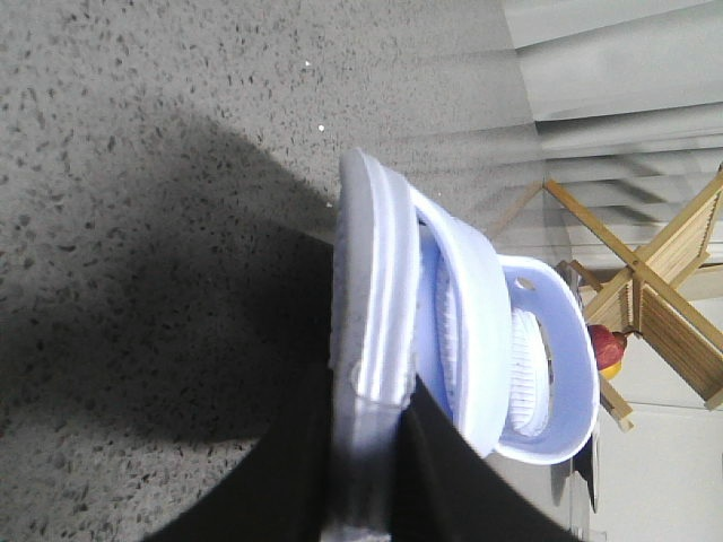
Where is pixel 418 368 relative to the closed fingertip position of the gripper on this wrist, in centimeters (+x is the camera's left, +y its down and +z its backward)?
(-1.4, -0.3, -2.2)

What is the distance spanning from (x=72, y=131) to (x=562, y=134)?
922 mm

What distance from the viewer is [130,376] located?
0.495 feet

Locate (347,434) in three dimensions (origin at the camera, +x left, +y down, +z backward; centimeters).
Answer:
(0.2, 2.9, -8.8)

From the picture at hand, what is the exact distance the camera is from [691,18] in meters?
0.644

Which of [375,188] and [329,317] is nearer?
[375,188]

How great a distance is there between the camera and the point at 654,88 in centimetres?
78.8

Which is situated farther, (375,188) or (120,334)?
(120,334)

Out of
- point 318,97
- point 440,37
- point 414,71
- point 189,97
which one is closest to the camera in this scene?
point 189,97

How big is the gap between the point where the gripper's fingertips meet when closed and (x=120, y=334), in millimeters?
72

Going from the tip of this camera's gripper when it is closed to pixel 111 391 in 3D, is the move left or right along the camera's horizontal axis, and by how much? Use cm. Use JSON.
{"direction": "left", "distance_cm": 6.5}

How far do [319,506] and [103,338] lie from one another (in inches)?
3.32

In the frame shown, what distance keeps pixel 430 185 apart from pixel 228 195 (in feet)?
0.719

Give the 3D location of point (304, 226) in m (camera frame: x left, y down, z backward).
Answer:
(0.024, -0.009, -0.233)

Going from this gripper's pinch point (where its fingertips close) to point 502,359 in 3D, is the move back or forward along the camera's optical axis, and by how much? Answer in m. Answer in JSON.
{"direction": "forward", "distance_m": 0.022}

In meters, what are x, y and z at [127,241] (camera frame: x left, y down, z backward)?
(0.063, -0.002, -0.151)

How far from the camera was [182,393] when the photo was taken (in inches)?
6.64

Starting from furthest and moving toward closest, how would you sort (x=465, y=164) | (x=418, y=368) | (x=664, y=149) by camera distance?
(x=664, y=149) > (x=465, y=164) > (x=418, y=368)

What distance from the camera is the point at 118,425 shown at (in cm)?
14.7

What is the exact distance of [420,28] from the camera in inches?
14.52

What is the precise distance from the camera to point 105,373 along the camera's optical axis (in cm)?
14.4

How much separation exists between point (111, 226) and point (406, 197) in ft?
0.270

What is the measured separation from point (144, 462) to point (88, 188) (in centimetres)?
7.6

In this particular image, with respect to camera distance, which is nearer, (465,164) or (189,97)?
(189,97)

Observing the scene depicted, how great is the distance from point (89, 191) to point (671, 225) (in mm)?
897

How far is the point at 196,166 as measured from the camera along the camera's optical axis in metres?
0.175

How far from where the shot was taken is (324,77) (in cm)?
25.0
